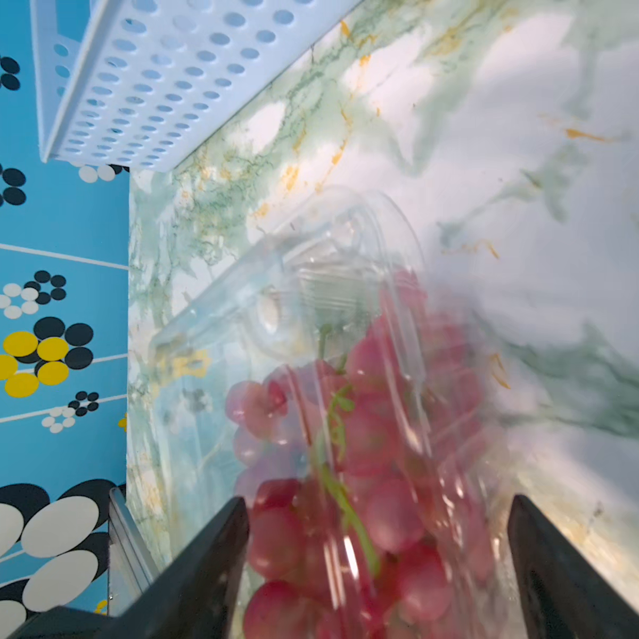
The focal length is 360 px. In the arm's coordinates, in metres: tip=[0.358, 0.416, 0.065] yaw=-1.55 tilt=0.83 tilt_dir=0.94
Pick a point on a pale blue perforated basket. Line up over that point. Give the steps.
Pale blue perforated basket: pixel (168, 83)
Where the gripper would land: (463, 457)
Offset right in the picture ≈ -0.147 m
Offset up in the picture ≈ 0.166 m
Picture right, in the arm's axes = (cos(yaw), sin(yaw)) = (cos(-1.55), sin(-1.55)) = (0.021, -1.000)
Picture up, in the arm's axes = (-sin(yaw), cos(yaw)) = (1.000, 0.021)
Move = offset right × picture right + offset up × picture up = -0.147 × (0.021, -1.000) + 0.166 × (1.000, 0.021) = (0.163, 0.150) m
New position = tip + move = (0.358, 0.416) + (0.163, 0.150) = (0.521, 0.566) m
Length of the move = √(0.163² + 0.150²) = 0.222 m
Already lined up (within 0.02 m)? 0.222 ≥ 0.02, so no
